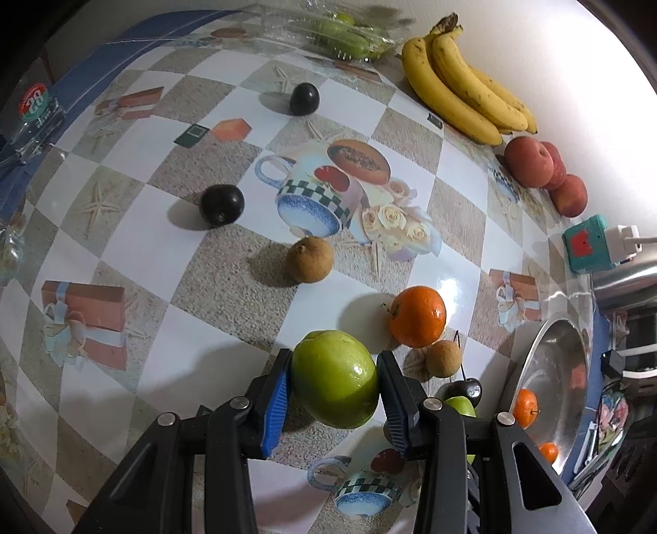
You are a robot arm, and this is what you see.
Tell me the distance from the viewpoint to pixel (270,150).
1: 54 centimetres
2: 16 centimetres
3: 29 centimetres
2: 16 centimetres
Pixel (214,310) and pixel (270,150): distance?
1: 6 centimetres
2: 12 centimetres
2: 12 centimetres
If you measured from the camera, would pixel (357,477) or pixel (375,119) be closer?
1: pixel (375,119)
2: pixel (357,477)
2: pixel (357,477)
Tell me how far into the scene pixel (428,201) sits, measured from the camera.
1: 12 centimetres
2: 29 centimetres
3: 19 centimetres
3: 19 centimetres
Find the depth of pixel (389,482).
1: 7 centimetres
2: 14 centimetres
2: 14 centimetres
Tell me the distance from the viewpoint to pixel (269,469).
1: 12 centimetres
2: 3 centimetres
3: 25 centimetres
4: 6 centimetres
1: 12 centimetres
